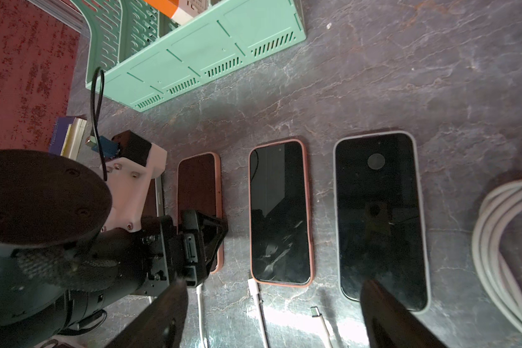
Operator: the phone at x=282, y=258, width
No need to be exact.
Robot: 7 cm
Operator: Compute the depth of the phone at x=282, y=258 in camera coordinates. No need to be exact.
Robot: 23 cm
